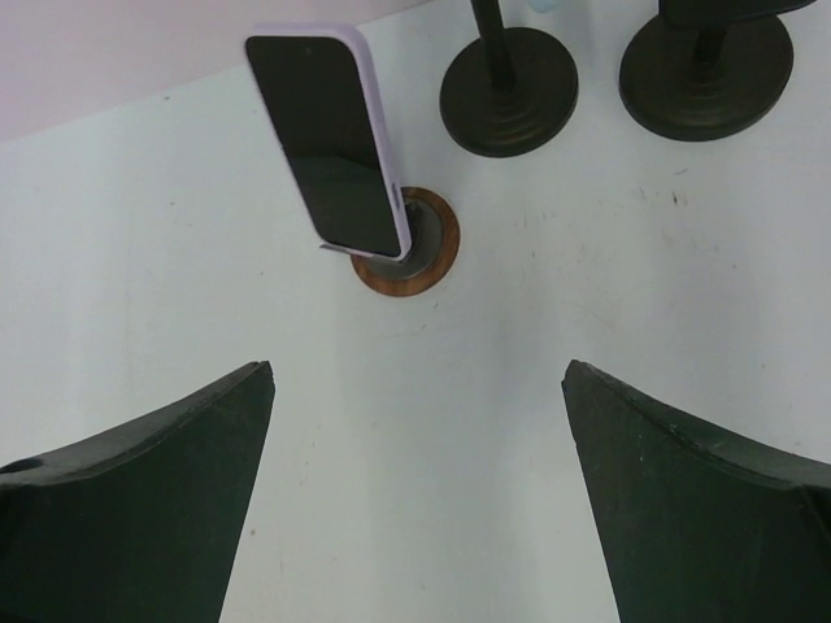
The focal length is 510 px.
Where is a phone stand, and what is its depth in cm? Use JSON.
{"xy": [434, 226], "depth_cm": 40.9}
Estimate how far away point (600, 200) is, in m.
0.379
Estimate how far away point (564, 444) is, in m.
0.351
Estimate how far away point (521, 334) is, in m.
0.376
